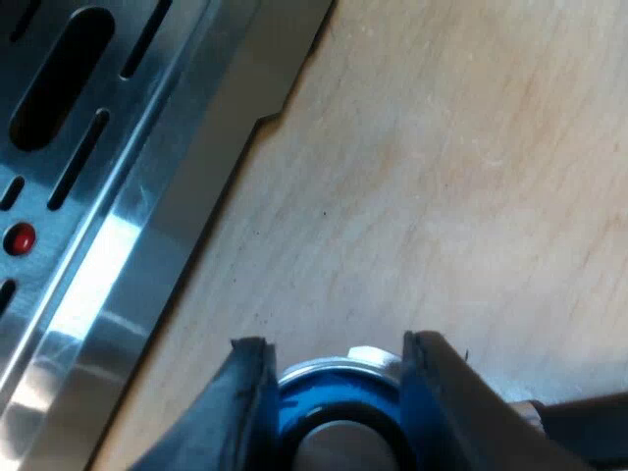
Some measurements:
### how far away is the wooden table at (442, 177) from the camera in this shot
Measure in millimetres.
Depth: 233 mm.

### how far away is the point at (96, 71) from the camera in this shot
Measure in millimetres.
Depth: 199 mm.

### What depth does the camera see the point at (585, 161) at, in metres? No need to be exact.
The depth is 0.23 m.

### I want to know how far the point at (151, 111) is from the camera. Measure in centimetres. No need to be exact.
I'd estimate 19 cm.

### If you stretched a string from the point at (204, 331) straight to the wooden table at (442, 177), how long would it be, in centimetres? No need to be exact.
Roughly 11 cm in a straight line.

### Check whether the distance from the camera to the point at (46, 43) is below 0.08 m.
no

